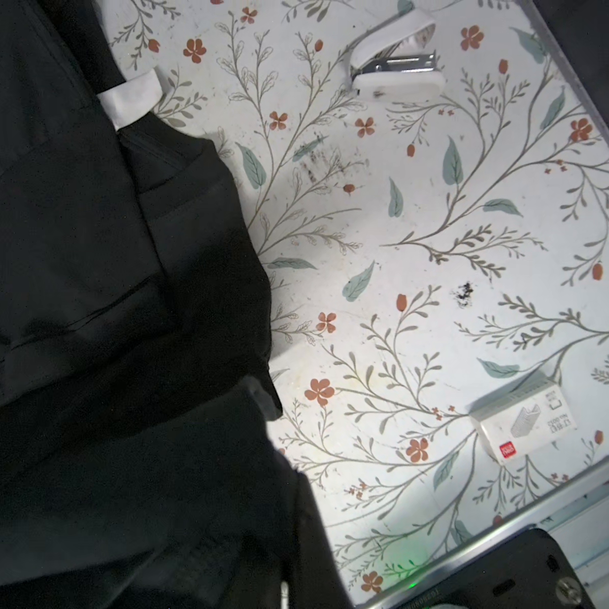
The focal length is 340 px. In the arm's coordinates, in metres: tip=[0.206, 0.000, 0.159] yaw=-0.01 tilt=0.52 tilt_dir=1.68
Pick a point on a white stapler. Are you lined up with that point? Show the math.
White stapler: at (397, 74)
Going straight down, the gripper lands at: (300, 382)
Error right in the image ≈ 0.064 m
Error up in the image ≈ 0.189 m
Image right, in the arm's axes = (cos(yaw), sin(yaw)) = (cos(-0.01), sin(-0.01)) = (1.000, -0.010)
Image up, in the arm's axes = (-sin(yaw), cos(yaw)) = (0.010, 1.000)
Move = error right × image right + error up × image up = 0.064 × (1.000, -0.010) + 0.189 × (0.010, 1.000) = (0.066, 0.188) m
Goal = tip + move = (0.206, 0.000) + (0.066, 0.188) = (0.272, 0.188) m
Distance to move = √(0.066² + 0.188²) = 0.199 m
Lined up (within 0.02 m)? 0.199 ≥ 0.02, so no
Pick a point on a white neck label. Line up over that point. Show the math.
White neck label: at (131, 100)
Going straight down, the gripper lands at: (300, 382)
Error right in the image ≈ -0.120 m
Error up in the image ≈ 0.191 m
Image right, in the arm's axes = (cos(yaw), sin(yaw)) = (cos(-0.01), sin(-0.01)) = (1.000, -0.010)
Image up, in the arm's axes = (-sin(yaw), cos(yaw)) = (0.010, 1.000)
Move = error right × image right + error up × image up = -0.120 × (1.000, -0.010) + 0.191 × (0.010, 1.000) = (-0.118, 0.192) m
Goal = tip + move = (0.206, 0.000) + (-0.118, 0.192) = (0.088, 0.192) m
Distance to move = √((-0.118)² + 0.192²) = 0.225 m
Already lined up (within 0.02 m)? 0.225 ≥ 0.02, so no
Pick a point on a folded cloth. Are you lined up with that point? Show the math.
Folded cloth: at (29, 315)
Going straight down, the gripper lands at: (300, 382)
Error right in the image ≈ -0.190 m
Error up in the image ≈ 0.046 m
Image right, in the arm's axes = (cos(yaw), sin(yaw)) = (cos(-0.01), sin(-0.01)) = (1.000, -0.010)
Image up, in the arm's axes = (-sin(yaw), cos(yaw)) = (0.010, 1.000)
Move = error right × image right + error up × image up = -0.190 × (1.000, -0.010) + 0.046 × (0.010, 1.000) = (-0.190, 0.048) m
Goal = tip + move = (0.206, 0.000) + (-0.190, 0.048) = (0.016, 0.048) m
Distance to move = √((-0.190)² + 0.048²) = 0.196 m
Lined up (within 0.02 m)? 0.196 ≥ 0.02, so no
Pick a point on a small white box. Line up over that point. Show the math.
Small white box: at (524, 422)
Going straight down, the gripper lands at: (300, 382)
Error right in the image ≈ 0.146 m
Error up in the image ≈ -0.020 m
Image right, in the arm's axes = (cos(yaw), sin(yaw)) = (cos(-0.01), sin(-0.01)) = (1.000, -0.010)
Image up, in the arm's axes = (-sin(yaw), cos(yaw)) = (0.010, 1.000)
Move = error right × image right + error up × image up = 0.146 × (1.000, -0.010) + (-0.020) × (0.010, 1.000) = (0.146, -0.021) m
Goal = tip + move = (0.206, 0.000) + (0.146, -0.021) = (0.352, -0.021) m
Distance to move = √(0.146² + (-0.021)²) = 0.148 m
Already lined up (within 0.02 m)? 0.148 ≥ 0.02, so no
